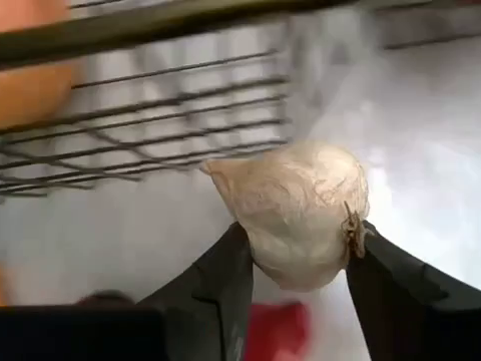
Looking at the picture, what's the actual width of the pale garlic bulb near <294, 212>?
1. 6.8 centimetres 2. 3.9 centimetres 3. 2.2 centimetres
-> 2
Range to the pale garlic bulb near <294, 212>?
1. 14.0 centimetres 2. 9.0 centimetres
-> 2
